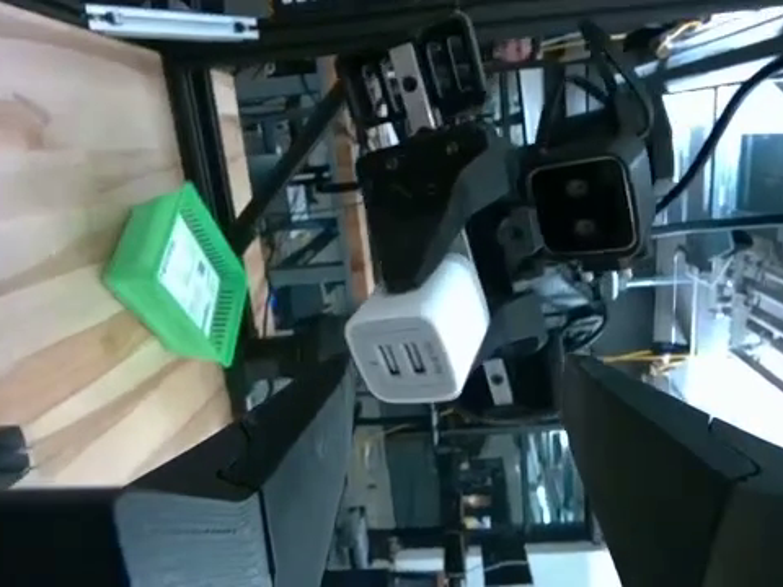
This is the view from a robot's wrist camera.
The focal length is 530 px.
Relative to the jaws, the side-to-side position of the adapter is 10mm to the left.
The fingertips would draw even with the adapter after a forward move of 35mm.
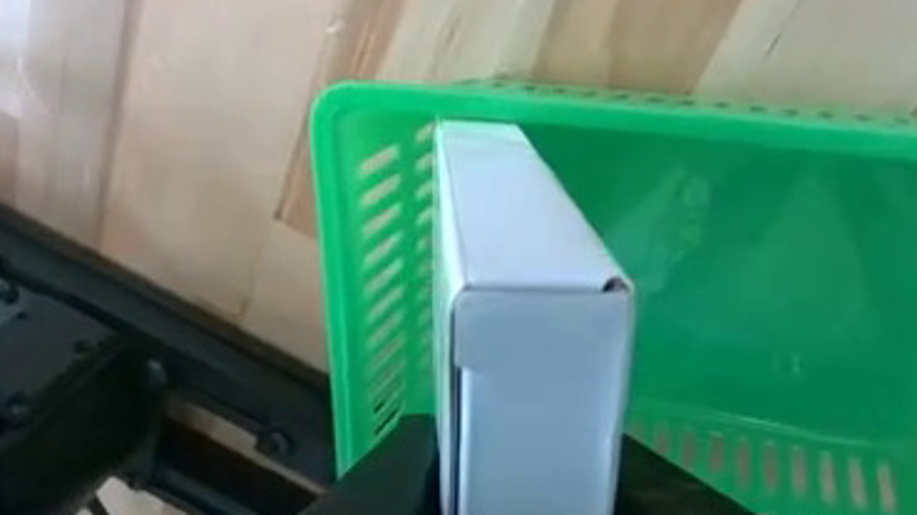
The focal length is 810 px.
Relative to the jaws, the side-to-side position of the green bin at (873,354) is 107mm to the right.
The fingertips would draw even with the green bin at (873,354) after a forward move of 99mm.
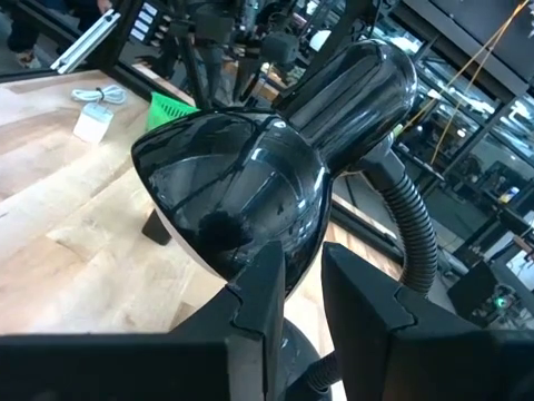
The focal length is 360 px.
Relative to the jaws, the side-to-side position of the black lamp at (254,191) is 22mm to the left.
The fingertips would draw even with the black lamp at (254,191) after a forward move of 82mm.
